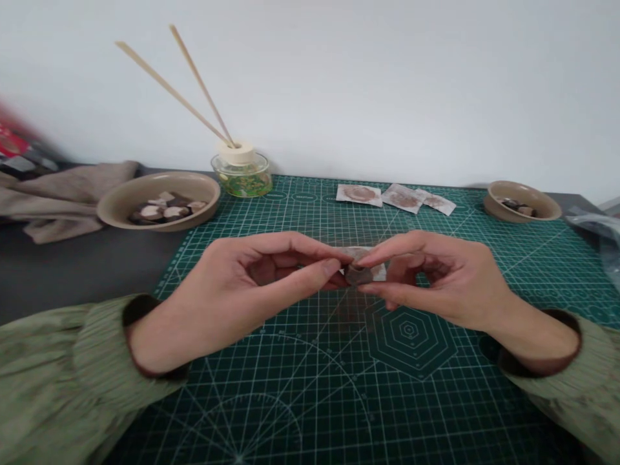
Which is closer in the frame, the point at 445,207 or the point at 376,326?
the point at 376,326

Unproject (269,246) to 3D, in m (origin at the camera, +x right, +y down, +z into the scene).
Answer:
(-0.027, 0.013, 0.146)

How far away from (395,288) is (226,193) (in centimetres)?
27.8

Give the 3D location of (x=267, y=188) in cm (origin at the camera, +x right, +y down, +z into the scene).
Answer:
(-6.1, -8.5, 30.7)

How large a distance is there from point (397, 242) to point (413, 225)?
17.2cm

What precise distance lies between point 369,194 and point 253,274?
0.240m

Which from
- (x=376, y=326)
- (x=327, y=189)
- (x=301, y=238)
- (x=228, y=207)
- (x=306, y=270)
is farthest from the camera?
(x=327, y=189)

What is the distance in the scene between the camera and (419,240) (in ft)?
0.432

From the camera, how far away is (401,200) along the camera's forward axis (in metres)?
0.312

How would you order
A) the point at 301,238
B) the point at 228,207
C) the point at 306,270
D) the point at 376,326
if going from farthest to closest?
1. the point at 228,207
2. the point at 376,326
3. the point at 301,238
4. the point at 306,270

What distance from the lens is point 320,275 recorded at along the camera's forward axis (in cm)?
12.9

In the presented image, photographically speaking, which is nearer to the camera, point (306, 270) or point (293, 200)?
point (306, 270)

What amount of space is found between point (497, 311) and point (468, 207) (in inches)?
10.62

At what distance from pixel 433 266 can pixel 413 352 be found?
0.107m

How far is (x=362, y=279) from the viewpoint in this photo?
14.5 cm

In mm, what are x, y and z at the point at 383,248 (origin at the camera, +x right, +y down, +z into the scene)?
(52, 16, 137)

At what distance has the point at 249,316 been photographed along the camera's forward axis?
11.1 centimetres

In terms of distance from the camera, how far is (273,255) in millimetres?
181

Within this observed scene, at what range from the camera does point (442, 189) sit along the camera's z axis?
1.125 feet

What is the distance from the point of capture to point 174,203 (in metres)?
0.274

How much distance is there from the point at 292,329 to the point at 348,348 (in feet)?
0.185

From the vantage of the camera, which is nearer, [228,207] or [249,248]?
[249,248]

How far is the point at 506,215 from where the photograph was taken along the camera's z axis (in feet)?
0.891
